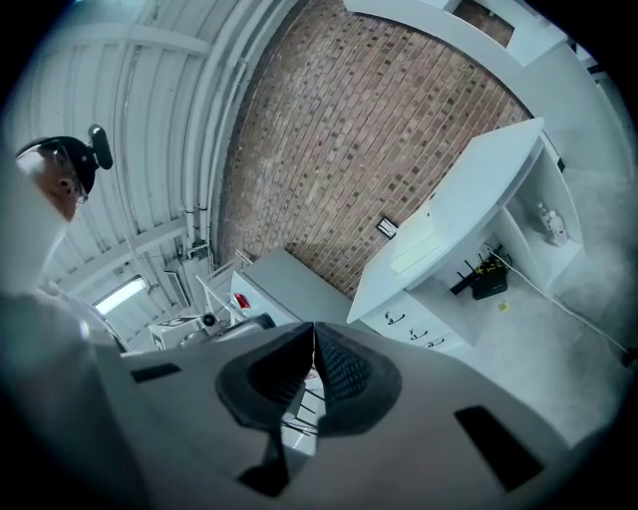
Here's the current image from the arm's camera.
1. Please tell me the depth of the surface at (264,202) as seen from the camera. Use millimeters.
1403 mm.
2. Tell me if the surface at (374,168) is farther away than the folder @ (427,242).
Yes.
3. Report the depth value at the surface at (193,272). Use millimeters.
2047 mm.
4. Quick one: the surface at (328,139) nearer the lens than the surface at (266,213)?
Yes.
5. Verify: the surface at (233,178) has smaller depth from the camera than the surface at (333,128).
No.
